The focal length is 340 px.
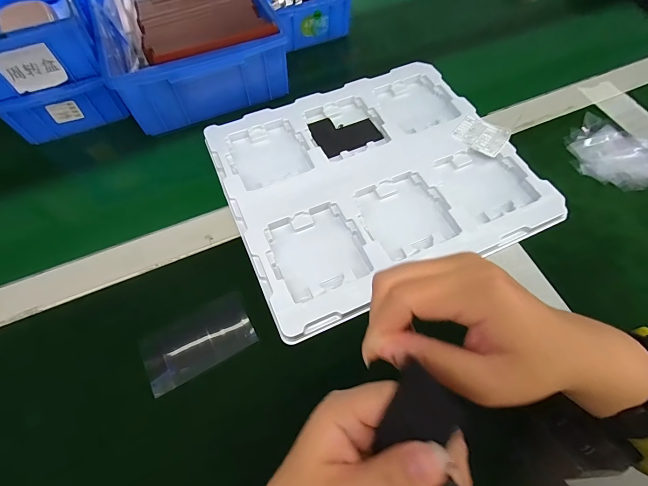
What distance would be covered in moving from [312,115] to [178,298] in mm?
339

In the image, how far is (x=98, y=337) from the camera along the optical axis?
41.5cm

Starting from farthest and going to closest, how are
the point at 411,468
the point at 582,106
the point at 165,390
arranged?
1. the point at 582,106
2. the point at 165,390
3. the point at 411,468

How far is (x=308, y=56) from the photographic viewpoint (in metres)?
0.544

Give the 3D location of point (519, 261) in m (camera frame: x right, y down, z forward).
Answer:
(0.198, 0.019, 0.339)

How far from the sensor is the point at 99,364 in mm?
403

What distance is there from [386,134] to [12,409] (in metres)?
0.473

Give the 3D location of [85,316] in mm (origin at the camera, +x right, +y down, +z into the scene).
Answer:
(-290, 90, 408)

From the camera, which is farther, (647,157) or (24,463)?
(647,157)

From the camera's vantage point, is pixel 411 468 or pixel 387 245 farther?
pixel 387 245

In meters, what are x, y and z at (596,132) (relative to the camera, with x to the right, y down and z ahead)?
(0.337, -0.137, 0.414)

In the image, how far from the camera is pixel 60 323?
1.245 feet

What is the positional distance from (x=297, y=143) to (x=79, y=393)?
37.7cm

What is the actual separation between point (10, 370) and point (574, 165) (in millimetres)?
632

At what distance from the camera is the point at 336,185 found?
14.40 inches

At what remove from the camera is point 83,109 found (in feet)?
1.327

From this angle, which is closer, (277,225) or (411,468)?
(411,468)

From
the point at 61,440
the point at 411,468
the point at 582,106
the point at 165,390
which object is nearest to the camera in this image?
the point at 411,468

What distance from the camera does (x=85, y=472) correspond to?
34.3cm

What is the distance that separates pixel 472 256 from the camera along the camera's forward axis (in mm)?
173

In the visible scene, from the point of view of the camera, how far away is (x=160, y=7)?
1.381 feet

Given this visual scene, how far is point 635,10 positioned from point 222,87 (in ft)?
2.301

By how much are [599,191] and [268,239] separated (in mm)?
369
